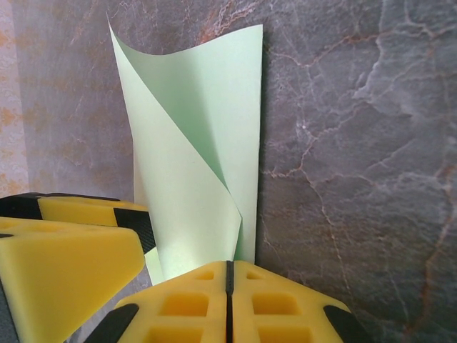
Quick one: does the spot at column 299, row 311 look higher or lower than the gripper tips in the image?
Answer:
In the image, the spot at column 299, row 311 appears lower than the gripper tips.
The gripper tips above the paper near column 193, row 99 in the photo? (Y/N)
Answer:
N.
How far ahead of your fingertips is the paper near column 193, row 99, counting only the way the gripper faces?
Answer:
Looks like 4 cm.
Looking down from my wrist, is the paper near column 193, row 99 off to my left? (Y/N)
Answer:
Y.
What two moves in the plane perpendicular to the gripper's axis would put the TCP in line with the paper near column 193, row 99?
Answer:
You'd move 1 cm to the left and 5 cm up.
